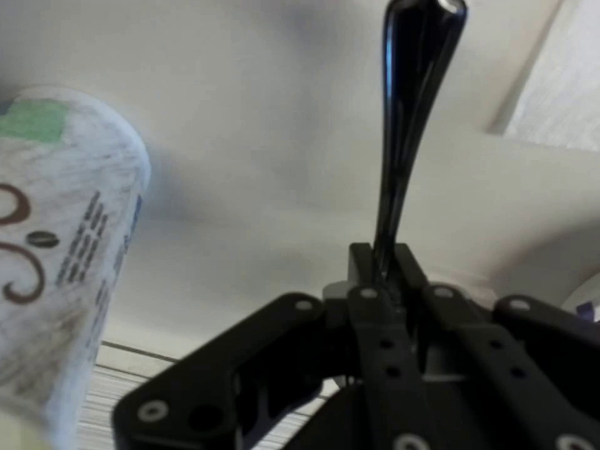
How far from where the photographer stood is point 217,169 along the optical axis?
18.8cm

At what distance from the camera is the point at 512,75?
15.2 cm

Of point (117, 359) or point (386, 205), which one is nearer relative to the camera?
point (386, 205)

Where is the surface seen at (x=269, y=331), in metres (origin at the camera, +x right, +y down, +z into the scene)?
(-0.007, 0.025, 0.108)

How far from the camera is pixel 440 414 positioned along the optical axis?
85mm

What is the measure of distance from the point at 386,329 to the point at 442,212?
0.350ft

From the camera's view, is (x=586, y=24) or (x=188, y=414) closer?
(x=188, y=414)

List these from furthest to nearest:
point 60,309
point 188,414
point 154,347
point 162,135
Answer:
point 154,347 → point 162,135 → point 60,309 → point 188,414

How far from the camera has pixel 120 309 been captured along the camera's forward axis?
0.27m

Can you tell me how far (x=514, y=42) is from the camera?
144 mm

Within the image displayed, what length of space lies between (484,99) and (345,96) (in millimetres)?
47

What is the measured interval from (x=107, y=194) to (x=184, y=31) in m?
0.06

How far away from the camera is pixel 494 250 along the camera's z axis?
0.21m

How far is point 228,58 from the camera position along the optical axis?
0.15 m

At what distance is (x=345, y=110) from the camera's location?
165mm

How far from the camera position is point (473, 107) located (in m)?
0.16

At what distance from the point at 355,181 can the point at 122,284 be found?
5.67 inches

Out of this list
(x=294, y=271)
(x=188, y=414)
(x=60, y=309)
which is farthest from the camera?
(x=294, y=271)

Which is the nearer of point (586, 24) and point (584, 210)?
point (586, 24)

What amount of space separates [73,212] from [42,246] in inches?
0.66

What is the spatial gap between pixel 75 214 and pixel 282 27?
0.09m

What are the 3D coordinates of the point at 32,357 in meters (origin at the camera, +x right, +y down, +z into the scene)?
(-0.061, 0.030, 0.104)

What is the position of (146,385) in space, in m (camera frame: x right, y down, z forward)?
(-0.030, 0.032, 0.090)
